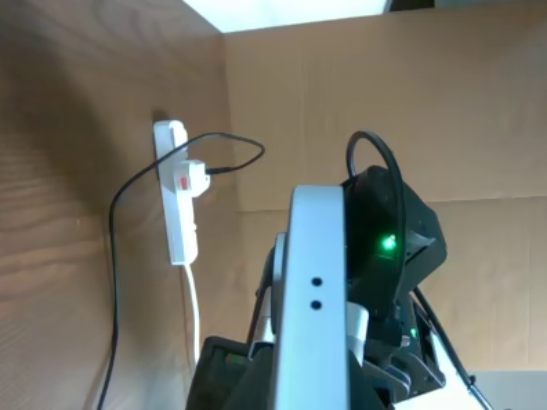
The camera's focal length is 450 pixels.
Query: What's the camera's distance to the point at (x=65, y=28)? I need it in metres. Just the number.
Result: 0.448
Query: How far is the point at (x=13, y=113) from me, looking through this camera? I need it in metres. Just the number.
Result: 0.367
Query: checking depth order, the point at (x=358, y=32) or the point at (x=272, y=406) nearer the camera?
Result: point at (x=272, y=406)
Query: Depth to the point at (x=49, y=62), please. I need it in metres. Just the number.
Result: 0.417
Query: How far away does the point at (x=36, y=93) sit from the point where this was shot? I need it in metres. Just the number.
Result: 0.397
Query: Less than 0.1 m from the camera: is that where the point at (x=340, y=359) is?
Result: yes
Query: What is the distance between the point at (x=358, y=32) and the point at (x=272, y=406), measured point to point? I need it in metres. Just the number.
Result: 0.996
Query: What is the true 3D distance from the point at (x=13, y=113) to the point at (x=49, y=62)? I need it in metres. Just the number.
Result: 0.075
